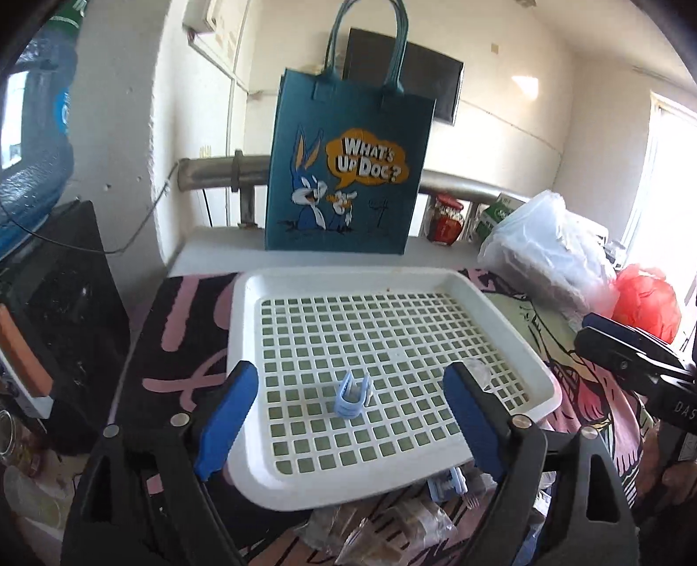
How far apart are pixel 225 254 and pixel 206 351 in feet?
0.665

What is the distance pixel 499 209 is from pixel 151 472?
0.668 metres

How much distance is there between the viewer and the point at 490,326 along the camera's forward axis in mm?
306

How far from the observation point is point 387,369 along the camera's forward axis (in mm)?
243

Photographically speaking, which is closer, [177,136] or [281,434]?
[281,434]

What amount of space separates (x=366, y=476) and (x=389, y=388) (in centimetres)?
9.8

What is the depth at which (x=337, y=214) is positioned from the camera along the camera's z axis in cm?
43.8

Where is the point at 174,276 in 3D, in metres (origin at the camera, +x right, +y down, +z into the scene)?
(-0.238, -0.010, 0.315)

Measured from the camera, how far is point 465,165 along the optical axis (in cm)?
161.7

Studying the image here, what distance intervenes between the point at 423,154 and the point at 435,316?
267mm

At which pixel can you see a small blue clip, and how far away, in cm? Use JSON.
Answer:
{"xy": [353, 395], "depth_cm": 19.8}

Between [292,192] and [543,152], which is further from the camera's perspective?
[543,152]

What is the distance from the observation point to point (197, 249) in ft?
1.301

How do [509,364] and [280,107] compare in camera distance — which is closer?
[509,364]

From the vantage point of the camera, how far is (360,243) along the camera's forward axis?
1.528 feet

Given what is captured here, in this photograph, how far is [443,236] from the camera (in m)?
0.551

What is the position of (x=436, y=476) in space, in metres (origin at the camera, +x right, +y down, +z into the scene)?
(0.061, 0.134, 0.146)

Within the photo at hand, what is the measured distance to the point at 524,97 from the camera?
4.529ft

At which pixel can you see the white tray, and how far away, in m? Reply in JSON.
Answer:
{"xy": [277, 304], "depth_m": 0.296}
